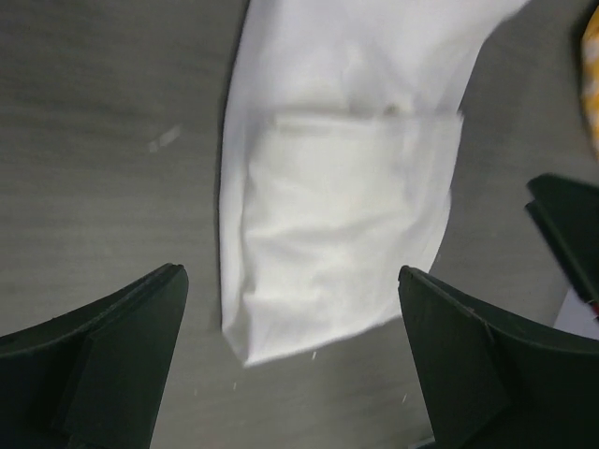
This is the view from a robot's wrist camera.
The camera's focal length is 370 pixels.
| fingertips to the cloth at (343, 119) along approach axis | 5.5 inches |
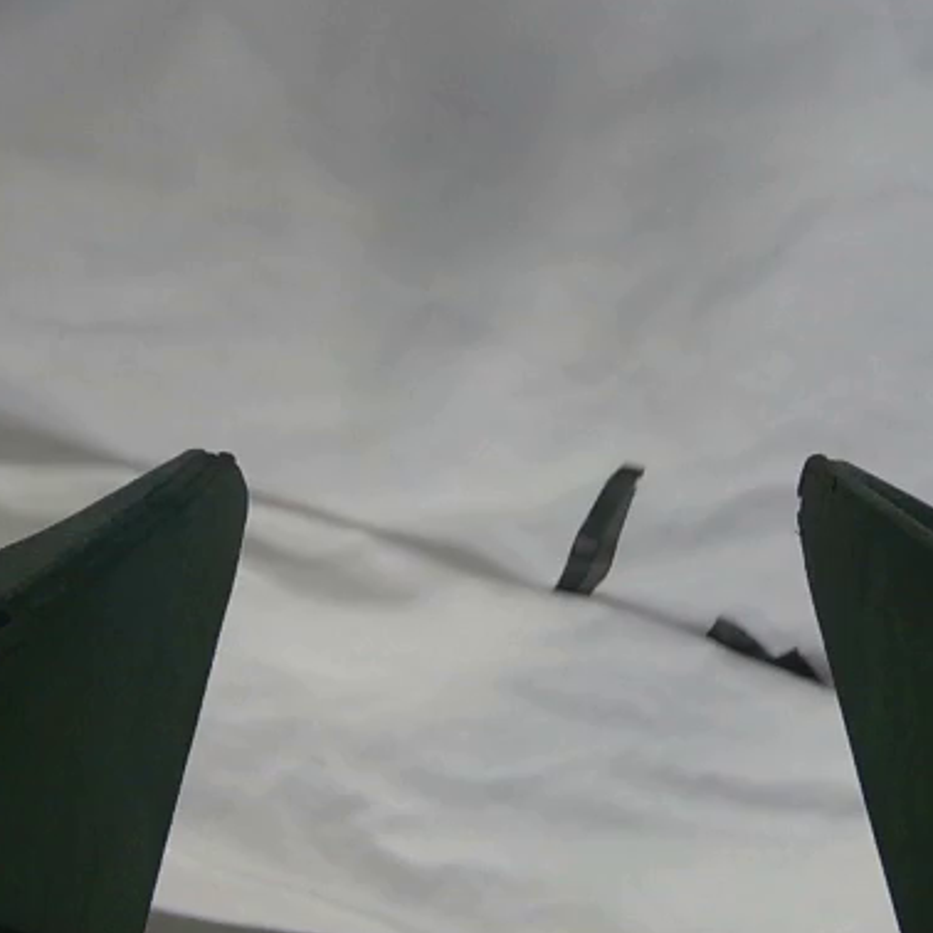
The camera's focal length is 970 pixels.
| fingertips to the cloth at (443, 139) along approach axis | 3.0 inches |
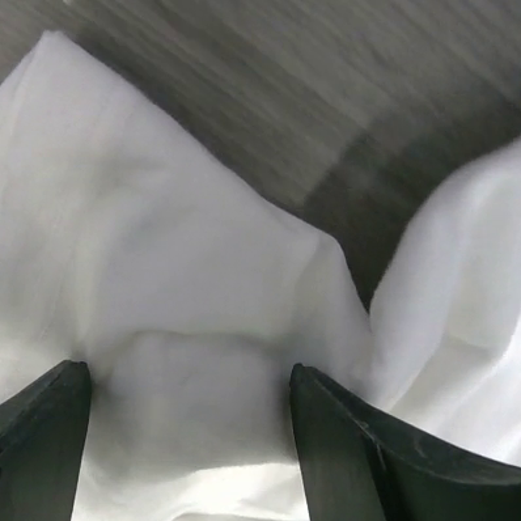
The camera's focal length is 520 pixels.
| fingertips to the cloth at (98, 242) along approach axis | 0.7 inches |
